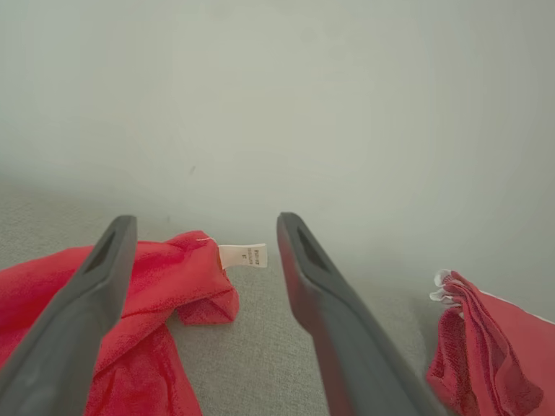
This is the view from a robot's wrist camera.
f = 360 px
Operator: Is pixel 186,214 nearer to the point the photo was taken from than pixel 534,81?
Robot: no
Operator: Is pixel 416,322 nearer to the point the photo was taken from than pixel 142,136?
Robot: yes
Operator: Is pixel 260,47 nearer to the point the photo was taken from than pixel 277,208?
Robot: yes
